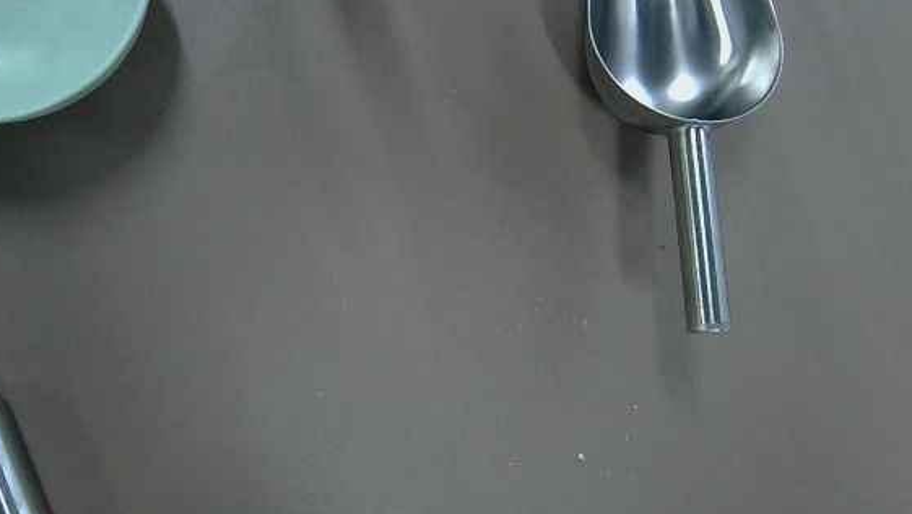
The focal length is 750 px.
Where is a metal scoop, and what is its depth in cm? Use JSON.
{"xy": [681, 25], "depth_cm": 36.9}
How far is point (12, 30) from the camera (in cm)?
34.0
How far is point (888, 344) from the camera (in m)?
0.400
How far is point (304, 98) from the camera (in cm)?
36.4
